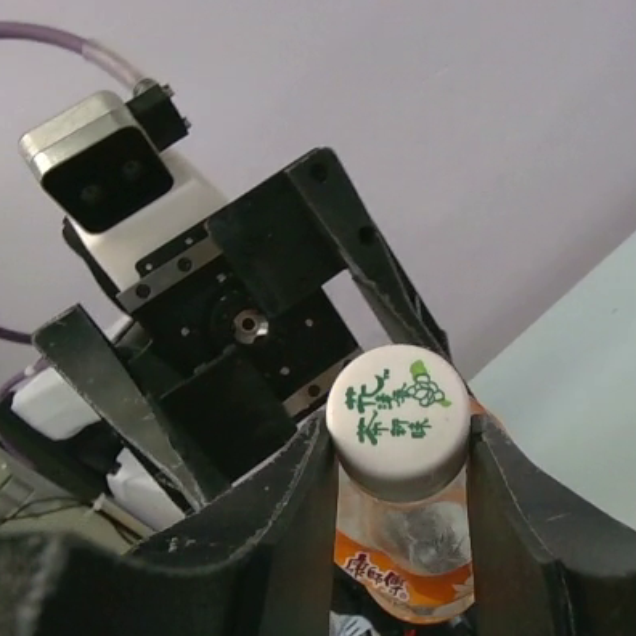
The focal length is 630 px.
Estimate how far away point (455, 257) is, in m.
0.875
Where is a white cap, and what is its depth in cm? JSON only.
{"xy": [397, 411], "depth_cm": 12.6}
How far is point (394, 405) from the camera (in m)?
0.127
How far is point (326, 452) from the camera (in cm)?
11.2
